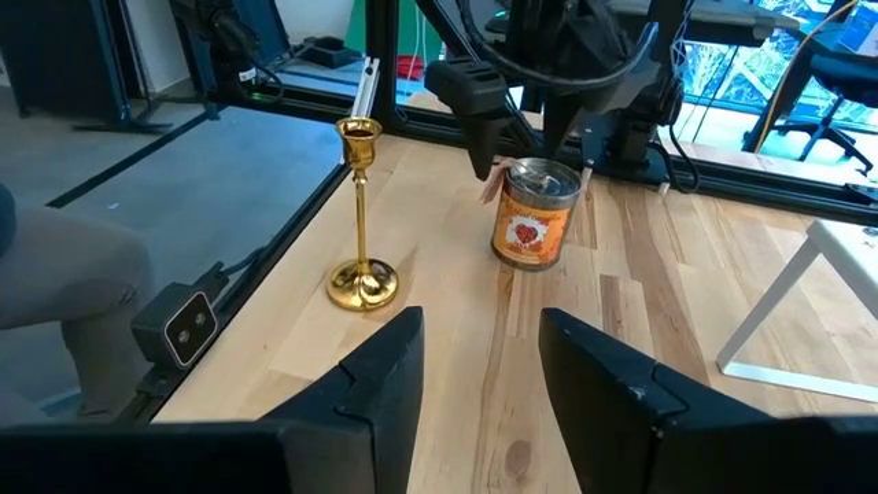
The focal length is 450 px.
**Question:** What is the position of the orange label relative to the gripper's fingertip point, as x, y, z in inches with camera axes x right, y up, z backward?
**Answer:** (2.7, 1.3, -12.7)

